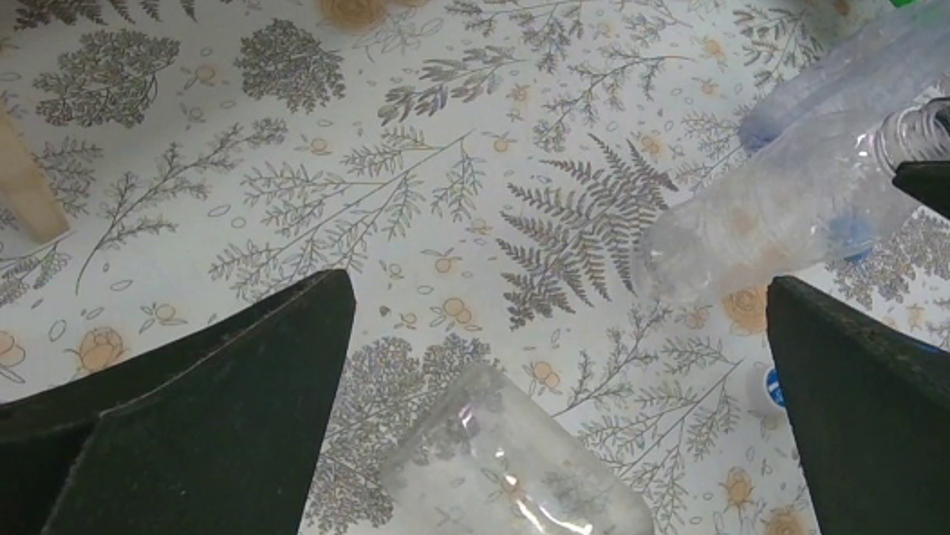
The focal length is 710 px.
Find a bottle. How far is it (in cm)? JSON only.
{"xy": [880, 67], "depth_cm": 42.5}
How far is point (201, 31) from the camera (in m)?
0.396
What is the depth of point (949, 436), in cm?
7.9
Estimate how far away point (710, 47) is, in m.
0.547
